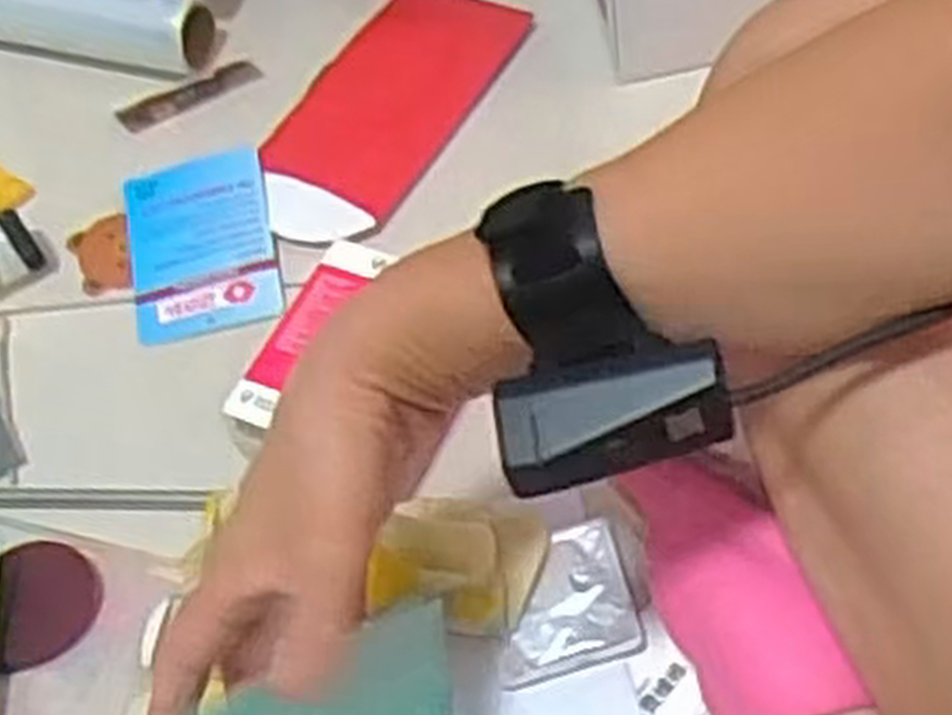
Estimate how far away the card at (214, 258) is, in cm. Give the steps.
Endpoints: (185, 161), (214, 333)
Actual span ≈ 8.9 cm
Apparent span = √((214 − 185)² + (333 − 161)²) = 174 px
Focal length ≈ 1310 px
Distance = focal length × actual span / apparent span = 1310 × 8.9 / 174 = 67.0 cm
